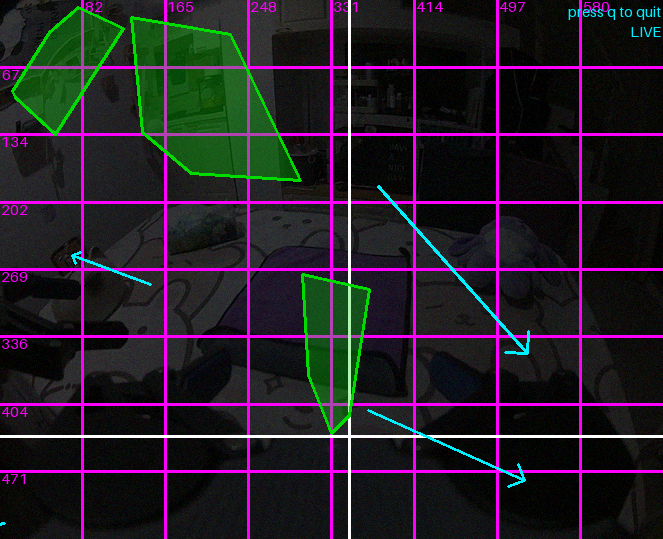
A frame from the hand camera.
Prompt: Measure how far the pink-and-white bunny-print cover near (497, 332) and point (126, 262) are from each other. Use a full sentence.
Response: The real-world distance between the pink-and-white bunny-print cover near (497, 332) and point (126, 262) is approximately 0.82 meters.

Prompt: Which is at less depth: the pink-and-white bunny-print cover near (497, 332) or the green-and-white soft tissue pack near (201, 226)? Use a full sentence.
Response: Of the two, the pink-and-white bunny-print cover near (497, 332) and the green-and-white soft tissue pack near (201, 226), the one nearest the camera is the pink-and-white bunny-print cover.

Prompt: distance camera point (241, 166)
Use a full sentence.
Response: The estimated depth of point (241, 166) from the camera is 2.37 meters.

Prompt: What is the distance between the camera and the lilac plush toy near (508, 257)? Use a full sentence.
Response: As far as I can tell, the lilac plush toy near (508, 257) is 0.52 meters from the camera.

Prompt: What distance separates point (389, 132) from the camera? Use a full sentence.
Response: From where the picture was taken, point (389, 132) is about 2.00 meters away.

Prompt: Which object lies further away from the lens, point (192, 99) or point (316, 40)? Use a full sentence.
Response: Checking point (192, 99) against point (316, 40), the farther from the camera turns out to be point (192, 99).

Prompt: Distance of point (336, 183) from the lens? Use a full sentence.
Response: The distance from the camera to point (336, 183) is 2.32 meters.

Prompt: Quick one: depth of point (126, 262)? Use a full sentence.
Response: In camera coordinates, point (126, 262) has a depth of 0.65 meters.

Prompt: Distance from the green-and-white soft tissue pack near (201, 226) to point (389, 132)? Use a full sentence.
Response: The direct distance between point (389, 132) and the green-and-white soft tissue pack near (201, 226) works out to 1.79 meters.

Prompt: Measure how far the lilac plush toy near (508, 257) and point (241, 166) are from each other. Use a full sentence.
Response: The actual distance between the lilac plush toy near (508, 257) and point (241, 166) is close to 2.34 meters.

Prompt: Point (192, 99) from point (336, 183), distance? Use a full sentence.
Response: A straight line from point (192, 99) to point (336, 183) would be 1.80 meters long.

